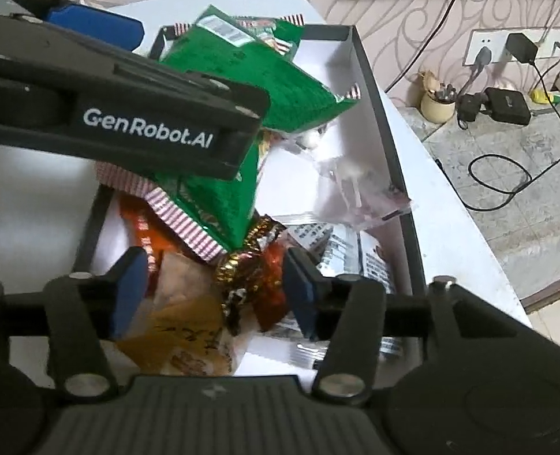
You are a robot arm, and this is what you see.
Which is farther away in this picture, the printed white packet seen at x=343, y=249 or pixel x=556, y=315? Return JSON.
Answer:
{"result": "pixel x=556, y=315"}
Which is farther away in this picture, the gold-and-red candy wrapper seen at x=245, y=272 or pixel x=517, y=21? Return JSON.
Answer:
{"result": "pixel x=517, y=21"}
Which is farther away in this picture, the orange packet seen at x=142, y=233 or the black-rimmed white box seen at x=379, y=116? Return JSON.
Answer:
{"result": "black-rimmed white box"}
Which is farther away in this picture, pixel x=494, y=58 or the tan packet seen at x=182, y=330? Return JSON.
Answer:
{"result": "pixel x=494, y=58"}
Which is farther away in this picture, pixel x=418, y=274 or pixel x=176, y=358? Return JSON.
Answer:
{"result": "pixel x=418, y=274"}
